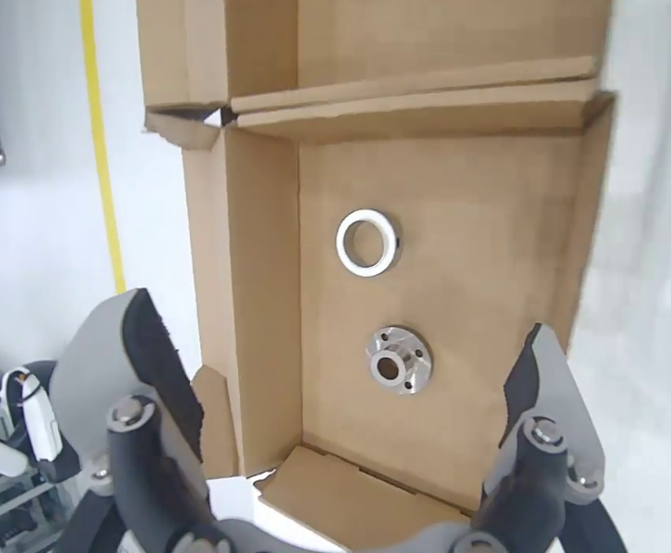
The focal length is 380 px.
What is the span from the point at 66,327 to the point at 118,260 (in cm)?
82.3

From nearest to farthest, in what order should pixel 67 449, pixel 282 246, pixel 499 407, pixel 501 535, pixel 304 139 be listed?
pixel 501 535, pixel 499 407, pixel 304 139, pixel 282 246, pixel 67 449

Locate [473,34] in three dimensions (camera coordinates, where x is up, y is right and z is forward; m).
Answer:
(0.146, 0.083, 0.232)

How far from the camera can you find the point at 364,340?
12.24 inches

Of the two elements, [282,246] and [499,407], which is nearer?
[499,407]

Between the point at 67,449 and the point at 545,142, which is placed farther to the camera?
the point at 67,449

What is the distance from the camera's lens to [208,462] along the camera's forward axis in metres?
0.37

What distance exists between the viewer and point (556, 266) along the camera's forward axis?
0.22 meters

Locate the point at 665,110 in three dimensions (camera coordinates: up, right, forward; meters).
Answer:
(0.085, 0.168, 0.186)

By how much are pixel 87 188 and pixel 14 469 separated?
1.60 metres

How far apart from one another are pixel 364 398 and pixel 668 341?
215 mm

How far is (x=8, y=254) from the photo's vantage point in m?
2.46

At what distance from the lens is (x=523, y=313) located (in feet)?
0.78

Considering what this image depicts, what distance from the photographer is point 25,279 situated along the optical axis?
2380 millimetres

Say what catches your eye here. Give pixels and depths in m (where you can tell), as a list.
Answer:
- metal flange (397, 361): 0.273 m
- white ring (367, 241)

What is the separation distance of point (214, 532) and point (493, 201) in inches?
9.18

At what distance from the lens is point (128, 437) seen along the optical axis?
0.07 metres

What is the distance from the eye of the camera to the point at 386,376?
284 mm
